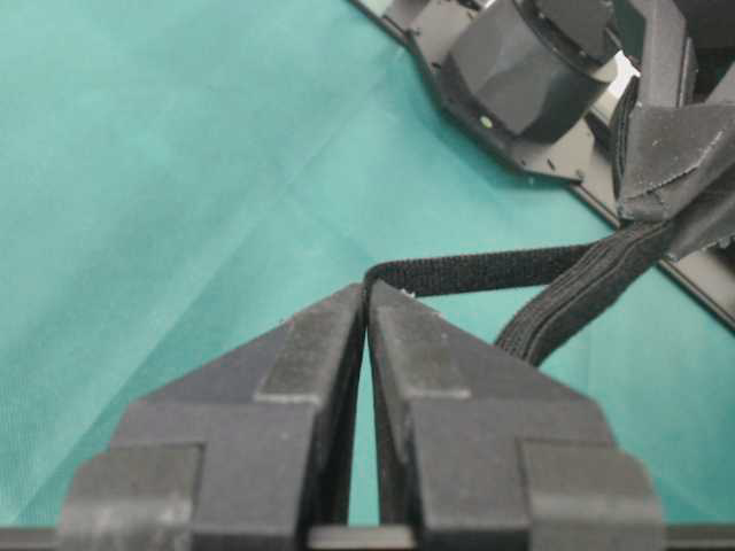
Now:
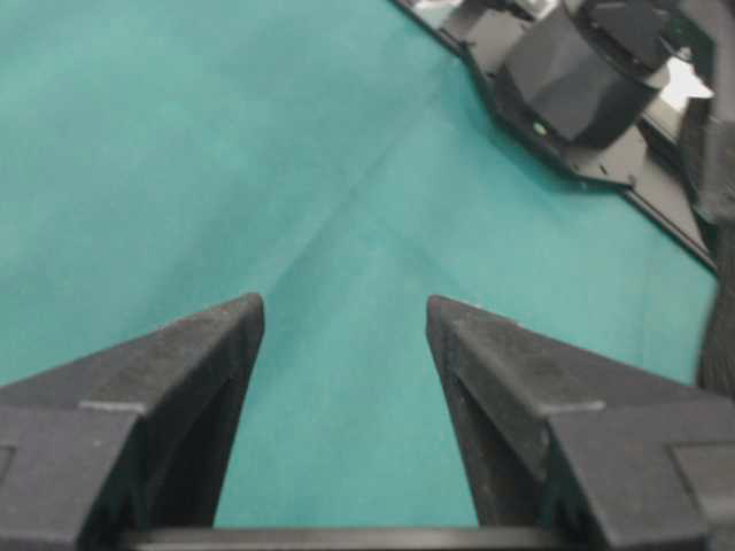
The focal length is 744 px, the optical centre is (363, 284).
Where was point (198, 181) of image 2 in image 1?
[118, 177]
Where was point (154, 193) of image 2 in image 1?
[68, 189]
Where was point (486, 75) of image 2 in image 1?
[431, 65]
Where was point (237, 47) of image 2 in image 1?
[164, 31]
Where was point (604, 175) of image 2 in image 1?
[551, 169]
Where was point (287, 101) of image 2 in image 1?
[219, 90]
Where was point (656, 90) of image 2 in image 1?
[603, 82]
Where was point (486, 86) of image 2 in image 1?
[431, 77]
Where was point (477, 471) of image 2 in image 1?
on the gripper
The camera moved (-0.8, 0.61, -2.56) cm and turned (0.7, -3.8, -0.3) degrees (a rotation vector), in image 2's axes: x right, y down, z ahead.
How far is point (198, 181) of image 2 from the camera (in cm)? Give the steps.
Same point in image 1: (118, 177)
Lens distortion: small
Without the rotation = (118, 177) rotated by (-0.7, 3.8, 0.3) degrees = (172, 187)
Disparity in x = 172 - 198 = -26 px
Pixels from centre = 172 - 363 = -191 px
Depth = (focal length · move right - pixels from centre · move ahead) / disparity = (744 · (-0.8) - (-191) · (-2.56)) / (-26) = (-595.2 - 488.96) / (-26) = -1084.16 / (-26) = 41.7 cm
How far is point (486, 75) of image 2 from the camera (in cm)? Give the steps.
Same point in image 1: (431, 65)
Lens distortion: small
Without the rotation = (431, 65) rotated by (-0.7, 3.8, 0.3) degrees = (482, 74)
Disparity in x = 482 - 486 = -4 px, too small to triangulate
Depth ≈ 65.5 cm
